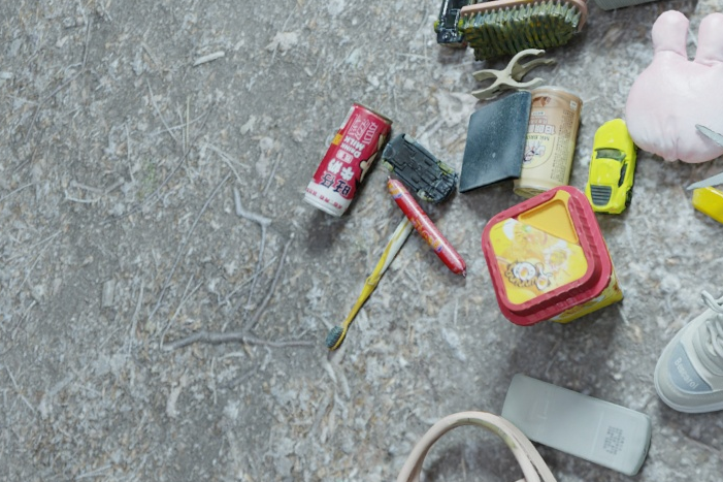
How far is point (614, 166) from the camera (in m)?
0.974
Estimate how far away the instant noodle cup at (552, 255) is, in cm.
92.4
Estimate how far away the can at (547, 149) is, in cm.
101.4
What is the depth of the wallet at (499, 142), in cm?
103.5
